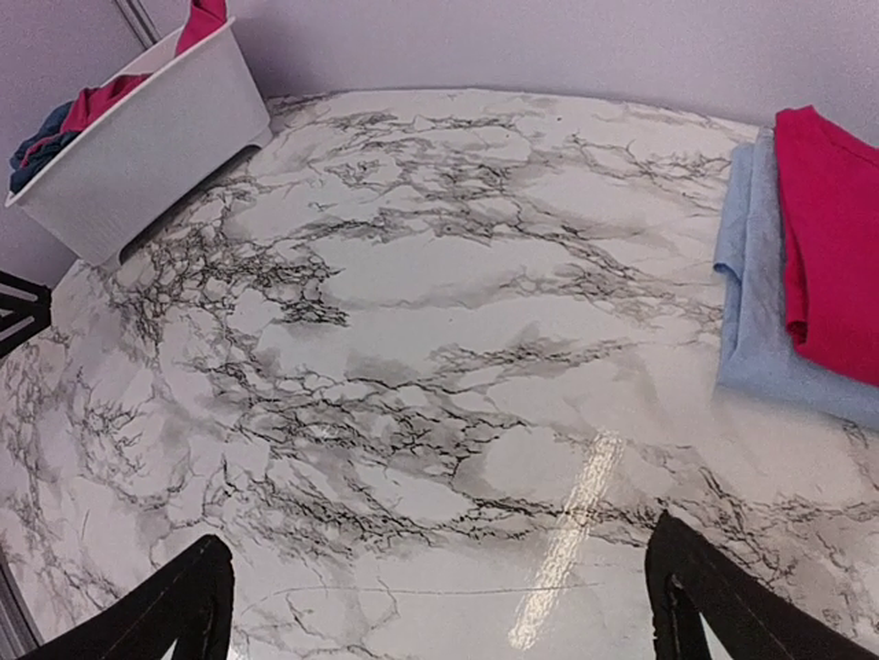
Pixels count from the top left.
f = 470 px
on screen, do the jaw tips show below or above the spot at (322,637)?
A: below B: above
B

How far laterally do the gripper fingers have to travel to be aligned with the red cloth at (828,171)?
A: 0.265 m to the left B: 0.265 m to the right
B

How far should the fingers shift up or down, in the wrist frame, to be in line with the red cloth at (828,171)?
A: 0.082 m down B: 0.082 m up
B

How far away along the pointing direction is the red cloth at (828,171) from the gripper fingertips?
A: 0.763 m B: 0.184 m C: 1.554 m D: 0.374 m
B

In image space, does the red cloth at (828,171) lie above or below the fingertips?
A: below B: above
B

